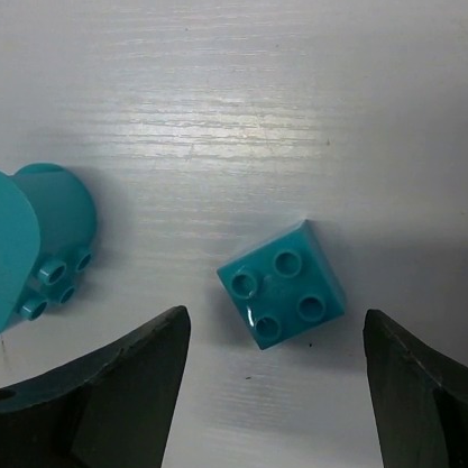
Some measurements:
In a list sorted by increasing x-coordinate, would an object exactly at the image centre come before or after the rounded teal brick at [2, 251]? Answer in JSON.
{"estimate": "after"}
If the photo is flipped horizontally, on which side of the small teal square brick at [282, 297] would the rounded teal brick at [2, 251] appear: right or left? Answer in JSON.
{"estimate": "right"}
